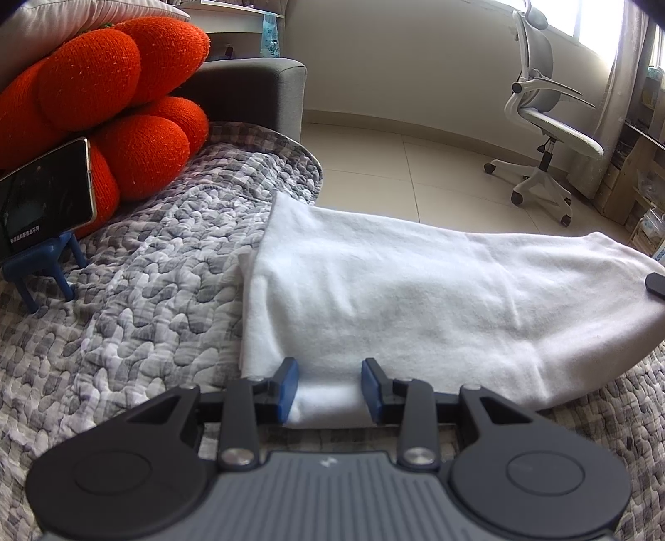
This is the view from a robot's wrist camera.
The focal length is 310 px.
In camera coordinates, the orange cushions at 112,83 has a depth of 19.7 centimeters.
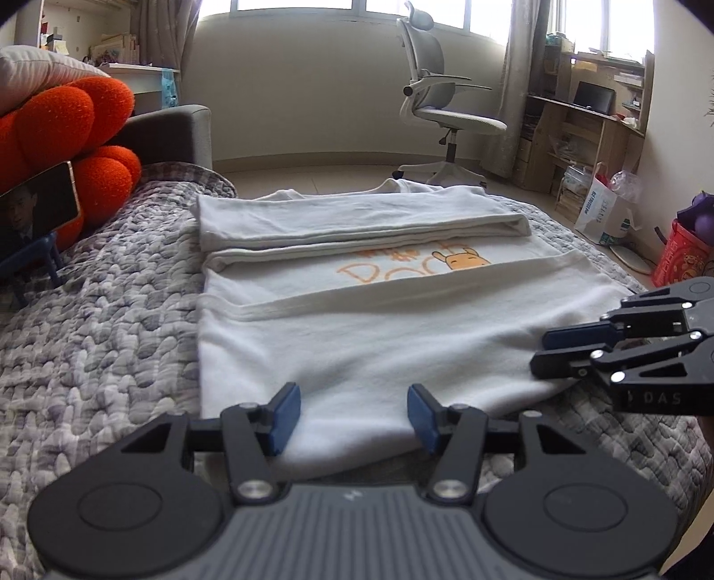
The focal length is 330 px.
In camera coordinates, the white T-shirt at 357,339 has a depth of 20.2 centimeters.
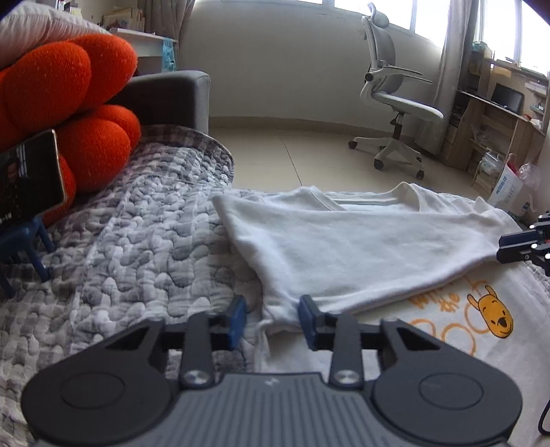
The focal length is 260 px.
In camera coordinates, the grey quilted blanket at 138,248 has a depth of 19.6 centimeters.
